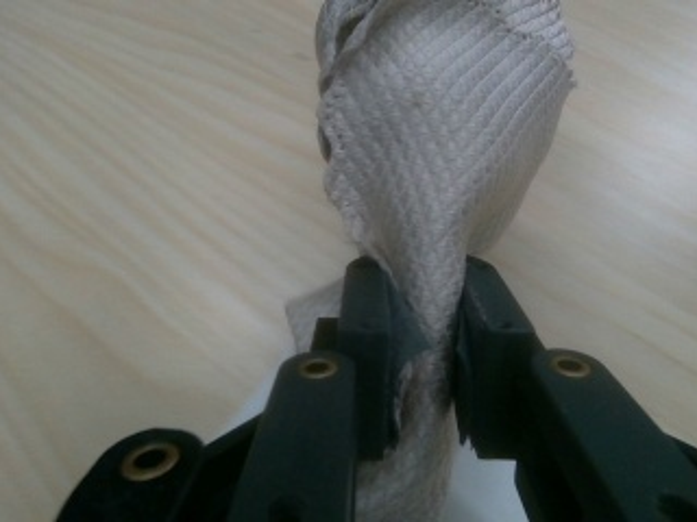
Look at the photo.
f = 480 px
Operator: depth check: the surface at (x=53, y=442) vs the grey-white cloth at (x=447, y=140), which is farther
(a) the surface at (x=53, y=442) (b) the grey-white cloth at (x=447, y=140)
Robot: (a) the surface at (x=53, y=442)
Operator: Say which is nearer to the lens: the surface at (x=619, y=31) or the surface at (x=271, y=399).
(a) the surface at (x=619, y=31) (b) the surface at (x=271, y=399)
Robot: (b) the surface at (x=271, y=399)
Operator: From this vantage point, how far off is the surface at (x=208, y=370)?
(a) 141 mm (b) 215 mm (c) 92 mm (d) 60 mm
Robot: (a) 141 mm
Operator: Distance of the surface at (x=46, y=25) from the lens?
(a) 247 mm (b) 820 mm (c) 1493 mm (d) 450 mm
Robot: (a) 247 mm
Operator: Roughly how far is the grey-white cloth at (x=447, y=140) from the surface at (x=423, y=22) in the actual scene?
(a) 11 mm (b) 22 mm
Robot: (b) 22 mm
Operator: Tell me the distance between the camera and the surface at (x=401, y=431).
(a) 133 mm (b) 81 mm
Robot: (b) 81 mm
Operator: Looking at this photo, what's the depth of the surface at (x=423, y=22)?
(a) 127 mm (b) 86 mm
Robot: (b) 86 mm
